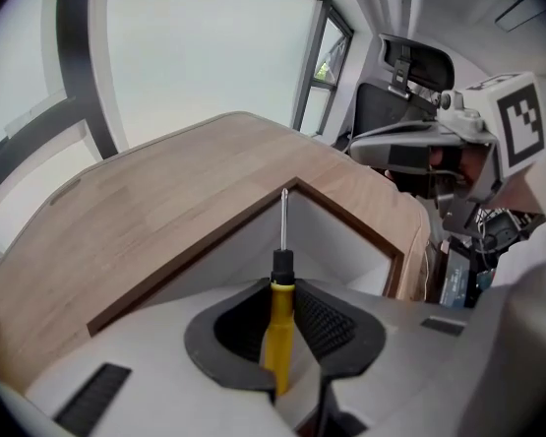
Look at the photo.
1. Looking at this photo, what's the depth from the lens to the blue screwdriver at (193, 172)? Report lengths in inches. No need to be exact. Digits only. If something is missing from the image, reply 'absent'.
absent
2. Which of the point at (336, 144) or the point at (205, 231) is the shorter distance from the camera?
point at (205, 231)
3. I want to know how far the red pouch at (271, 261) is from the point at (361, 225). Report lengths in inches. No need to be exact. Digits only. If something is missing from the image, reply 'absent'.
absent
